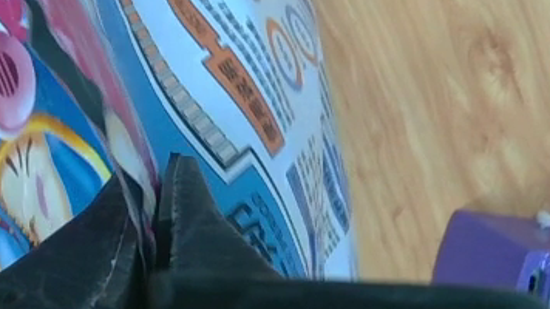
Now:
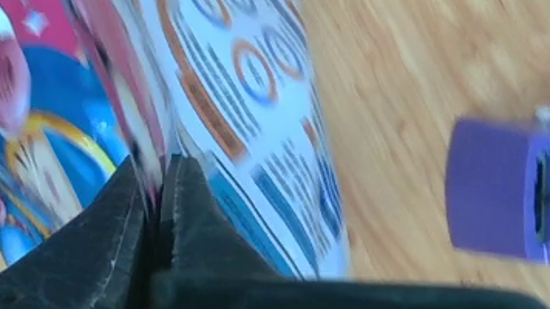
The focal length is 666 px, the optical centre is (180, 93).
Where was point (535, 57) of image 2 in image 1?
[546, 156]
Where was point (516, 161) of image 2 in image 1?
[510, 270]
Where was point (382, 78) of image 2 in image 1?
[385, 160]
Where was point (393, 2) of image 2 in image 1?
[408, 84]
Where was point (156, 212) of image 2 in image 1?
on the gripper
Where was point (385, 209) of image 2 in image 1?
hidden
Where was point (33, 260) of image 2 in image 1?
on the gripper
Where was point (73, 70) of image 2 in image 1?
moved
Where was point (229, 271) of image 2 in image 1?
on the gripper
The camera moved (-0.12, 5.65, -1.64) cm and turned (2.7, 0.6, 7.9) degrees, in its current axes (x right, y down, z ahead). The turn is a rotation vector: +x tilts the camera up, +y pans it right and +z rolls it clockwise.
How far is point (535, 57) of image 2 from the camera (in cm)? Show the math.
In image 1: (546, 156)
Lens distortion: small
Corrected for the turn = (546, 156) rotated by (-2.7, -0.6, -7.9) degrees = (546, 137)
Shift in y = 137 − 57 = 80 px
Pixels from centre = 137 − 93 = 44 px
Depth = (focal length × move down − pixels from centre × move ahead) / shift = (666 × 5.65 − 44 × (-1.64)) / 80 = (3762.9 − (-72.16)) / 80 = 3835.06 / 80 = 47.9 cm
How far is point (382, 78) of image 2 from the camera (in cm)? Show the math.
In image 1: (385, 160)
Lens distortion: small
Corrected for the turn = (385, 160) rotated by (-2.7, -0.6, -7.9) degrees = (388, 163)
Shift in y = 163 − 78 = 85 px
Pixels from centre = 163 − 93 = 70 px
Depth = (focal length × move down − pixels from centre × move ahead) / shift = (666 × 5.65 − 70 × (-1.64)) / 85 = (3762.9 − (-114.8)) / 85 = 3877.7 / 85 = 45.6 cm
